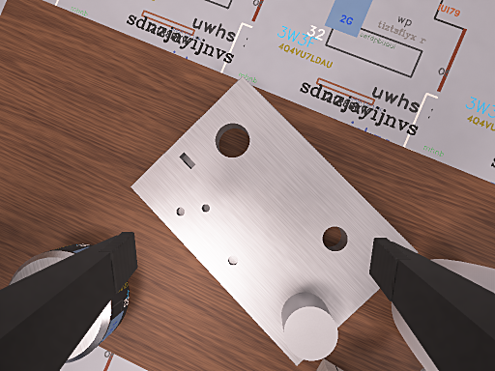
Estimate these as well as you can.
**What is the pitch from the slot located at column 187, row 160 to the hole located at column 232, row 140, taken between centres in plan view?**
4cm

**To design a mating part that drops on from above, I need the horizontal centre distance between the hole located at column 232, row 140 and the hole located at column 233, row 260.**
9cm

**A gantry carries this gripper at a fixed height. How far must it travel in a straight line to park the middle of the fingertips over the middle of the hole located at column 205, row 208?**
4cm

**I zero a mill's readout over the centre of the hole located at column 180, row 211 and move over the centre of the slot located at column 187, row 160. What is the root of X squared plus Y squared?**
4cm

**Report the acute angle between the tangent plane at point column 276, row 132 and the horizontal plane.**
0 deg

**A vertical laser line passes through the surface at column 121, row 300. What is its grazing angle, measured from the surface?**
0 deg

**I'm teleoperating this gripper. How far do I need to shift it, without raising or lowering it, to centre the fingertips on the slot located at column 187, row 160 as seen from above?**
8cm

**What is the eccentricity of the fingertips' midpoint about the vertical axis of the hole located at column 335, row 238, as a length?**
6cm

